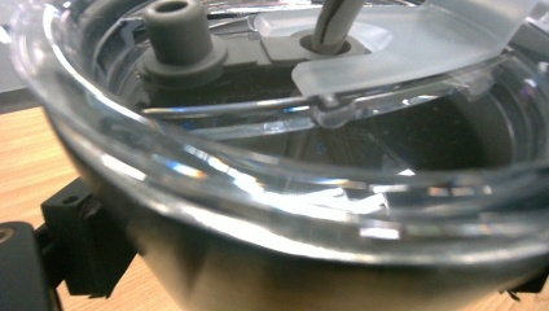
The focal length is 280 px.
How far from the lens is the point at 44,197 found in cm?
28.8

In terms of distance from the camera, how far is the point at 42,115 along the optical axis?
38.6 cm

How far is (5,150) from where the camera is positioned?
0.33m

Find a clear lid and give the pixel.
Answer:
(272, 169)

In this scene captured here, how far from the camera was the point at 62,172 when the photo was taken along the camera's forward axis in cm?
31.3

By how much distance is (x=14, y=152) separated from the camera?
333 millimetres

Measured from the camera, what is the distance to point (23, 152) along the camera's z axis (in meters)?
0.33

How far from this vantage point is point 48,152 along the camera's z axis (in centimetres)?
33.6
